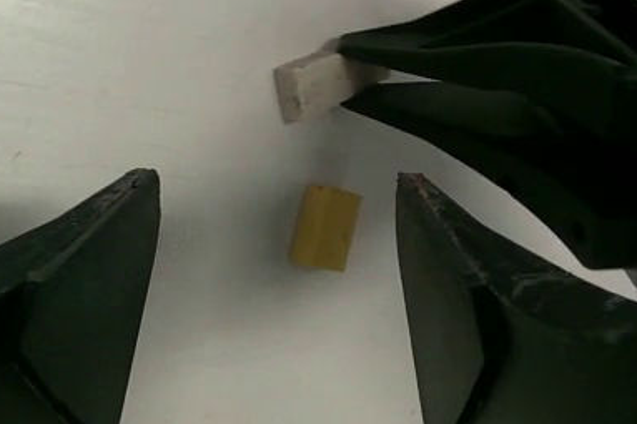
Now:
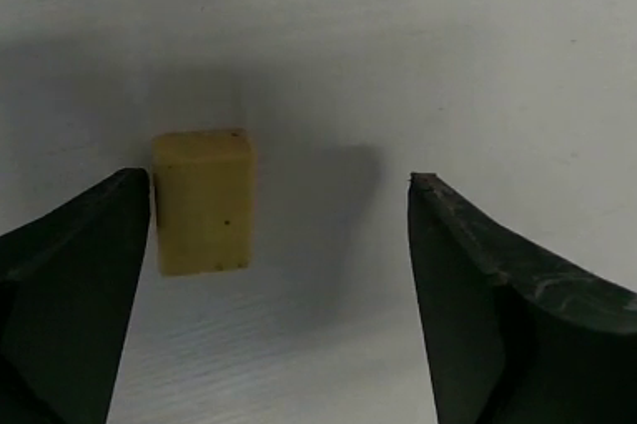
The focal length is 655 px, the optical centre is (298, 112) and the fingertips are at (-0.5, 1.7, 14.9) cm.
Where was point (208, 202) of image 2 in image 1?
[325, 227]
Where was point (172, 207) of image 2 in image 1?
[310, 227]
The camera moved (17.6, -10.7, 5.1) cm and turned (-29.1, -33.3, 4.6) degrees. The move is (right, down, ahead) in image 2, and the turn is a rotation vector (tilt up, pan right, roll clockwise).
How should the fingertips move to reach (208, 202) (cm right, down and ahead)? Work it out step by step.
In image 1: (325, 227)
Lens distortion: small
Corrected for the turn = (325, 227) rotated by (29.1, 33.3, -4.6) degrees = (788, -164)
Shift in x = 788 − 208 = 580 px
Pixels from centre = 788 − 298 = 490 px
Depth = (focal length × move right − pixels from centre × move ahead) ÷ shift = (655 × 17.6 − 490 × 5.1) ÷ 580 = (11528 − 2499) ÷ 580 = 9029 ÷ 580 = 15.6 cm
Right of the camera = (x − centre x) × depth ÷ focal length = (208 − 298) × 15.6 ÷ 655 = -2.1 cm
Down from the camera = (y − centre y) × depth ÷ focal length = (202 − 112) × 15.6 ÷ 655 = 2.1 cm
Offset = (right, down, depth) − fingertips = (-2.1, 2.1, 15.6) − (-0.5, 1.7, 14.9) = (-1.6, 0.4, 0.7) cm
Between the fingers? yes
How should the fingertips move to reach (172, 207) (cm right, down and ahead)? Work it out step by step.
In image 1: (310, 227)
Lens distortion: small
Corrected for the turn = (310, 227) rotated by (29.1, 33.3, -4.6) degrees = (764, -160)
Shift in x = 764 − 172 = 592 px
Pixels from centre = 764 − 298 = 466 px
Depth = (focal length × move right − pixels from centre × move ahead) ÷ shift = (655 × 17.6 − 466 × 5.1) ÷ 592 = (11528 − 2376.6) ÷ 592 = 9151.4 ÷ 592 = 15.5 cm
Right of the camera = (x − centre x) × depth ÷ focal length = (172 − 298) × 15.5 ÷ 655 = -3.0 cm
Down from the camera = (y − centre y) × depth ÷ focal length = (207 − 112) × 15.5 ÷ 655 = 2.2 cm
Offset = (right, down, depth) − fingertips = (-3.0, 2.2, 15.5) − (-0.5, 1.7, 14.9) = (-2.5, 0.5, 0.6) cm
Between the fingers? maybe
